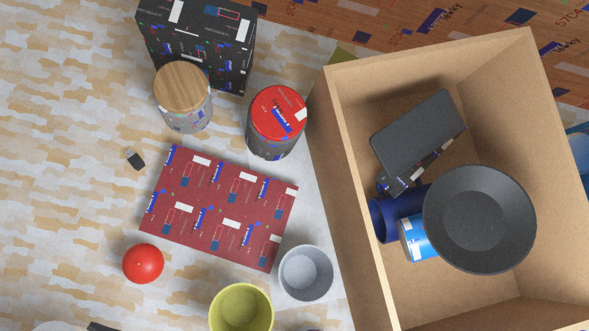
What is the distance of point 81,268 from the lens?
764 millimetres

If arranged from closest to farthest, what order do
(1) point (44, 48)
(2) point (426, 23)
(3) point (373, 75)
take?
(3) point (373, 75) < (1) point (44, 48) < (2) point (426, 23)

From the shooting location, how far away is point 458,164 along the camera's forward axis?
0.867 m

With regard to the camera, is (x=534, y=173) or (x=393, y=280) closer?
(x=534, y=173)

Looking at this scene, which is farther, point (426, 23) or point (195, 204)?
point (426, 23)

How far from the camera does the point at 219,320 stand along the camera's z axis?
739 millimetres

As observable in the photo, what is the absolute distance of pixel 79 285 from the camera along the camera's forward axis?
2.492ft

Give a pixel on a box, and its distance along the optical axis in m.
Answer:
[202,37], 0.645 m

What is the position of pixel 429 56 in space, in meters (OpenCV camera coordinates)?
(0.185, -0.149, 0.679)

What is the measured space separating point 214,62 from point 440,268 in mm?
496

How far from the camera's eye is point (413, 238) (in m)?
0.698

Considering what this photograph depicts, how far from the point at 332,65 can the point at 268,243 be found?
305 mm

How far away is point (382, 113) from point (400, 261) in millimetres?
254

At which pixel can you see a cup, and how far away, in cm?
(241, 309), 78.0 cm

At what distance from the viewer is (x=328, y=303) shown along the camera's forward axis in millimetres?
802

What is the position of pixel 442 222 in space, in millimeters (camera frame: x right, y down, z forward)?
(203, 79, 683)

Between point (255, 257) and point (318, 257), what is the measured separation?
0.325 ft

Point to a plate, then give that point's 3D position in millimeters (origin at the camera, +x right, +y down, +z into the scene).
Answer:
(479, 219), at (256, 75, 684)

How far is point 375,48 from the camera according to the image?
153.5 centimetres

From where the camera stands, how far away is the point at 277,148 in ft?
2.366
